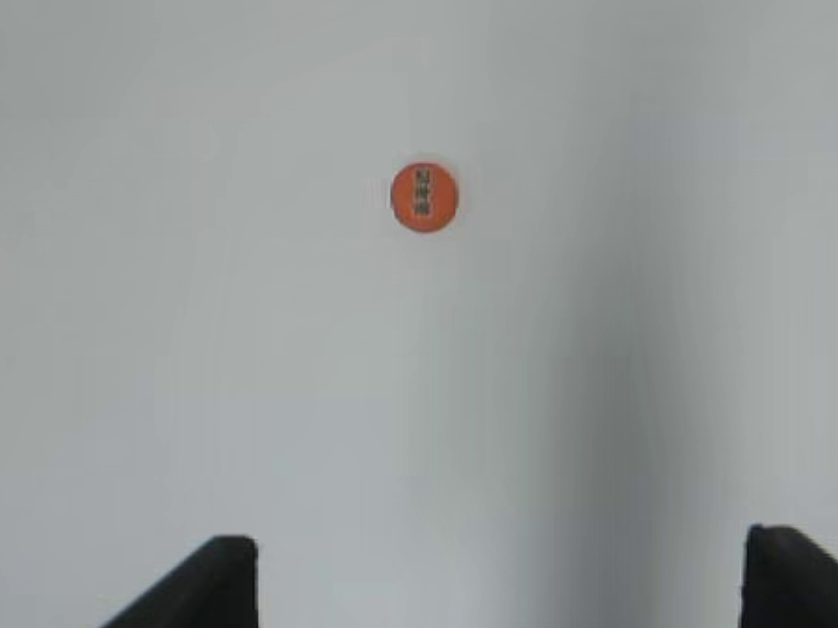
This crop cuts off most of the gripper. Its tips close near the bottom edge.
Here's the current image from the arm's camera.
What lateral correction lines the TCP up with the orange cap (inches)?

left 1.2

